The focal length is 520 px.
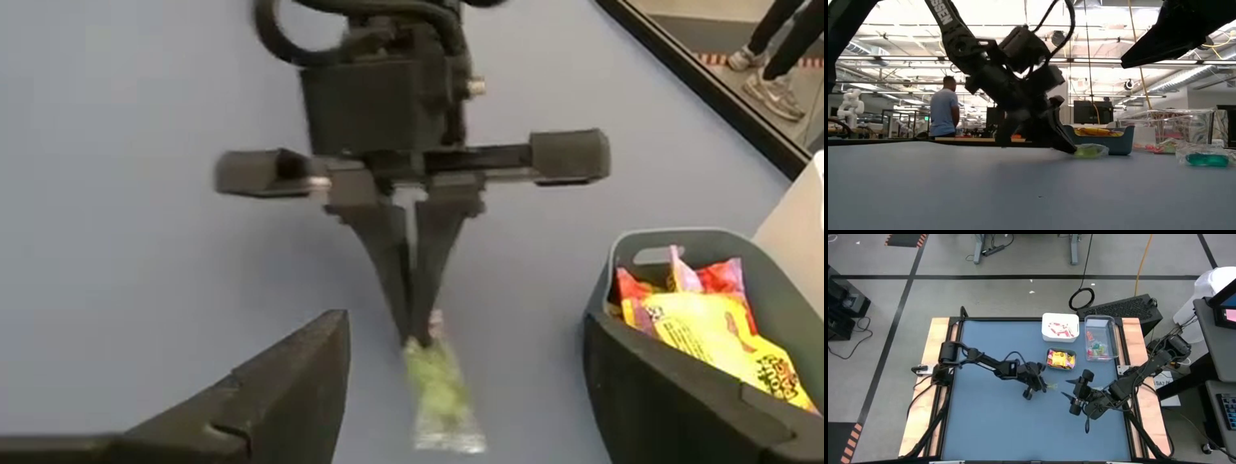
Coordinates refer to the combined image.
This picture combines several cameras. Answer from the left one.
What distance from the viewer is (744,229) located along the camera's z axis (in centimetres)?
38.1

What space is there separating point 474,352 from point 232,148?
0.656 ft

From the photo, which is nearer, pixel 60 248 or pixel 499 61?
pixel 60 248

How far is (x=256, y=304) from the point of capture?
0.268 meters

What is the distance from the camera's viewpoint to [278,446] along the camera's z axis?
66 mm

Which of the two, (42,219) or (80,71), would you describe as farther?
(80,71)

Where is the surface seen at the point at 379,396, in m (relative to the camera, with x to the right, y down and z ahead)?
(-0.015, 0.078, 0.246)

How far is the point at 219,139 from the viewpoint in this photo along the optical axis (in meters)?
0.342

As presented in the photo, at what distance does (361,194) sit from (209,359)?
0.105 metres

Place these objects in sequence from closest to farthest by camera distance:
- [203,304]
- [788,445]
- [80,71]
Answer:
[788,445] → [203,304] → [80,71]

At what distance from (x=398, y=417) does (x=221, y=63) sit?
298mm

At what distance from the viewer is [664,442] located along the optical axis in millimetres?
76

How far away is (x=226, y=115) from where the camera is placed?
359 mm

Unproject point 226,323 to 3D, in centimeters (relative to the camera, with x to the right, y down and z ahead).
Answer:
(-9.1, 4.5, 25.7)

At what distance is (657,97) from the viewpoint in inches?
19.20

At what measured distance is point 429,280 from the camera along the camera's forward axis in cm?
24.6

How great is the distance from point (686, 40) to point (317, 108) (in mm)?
2992
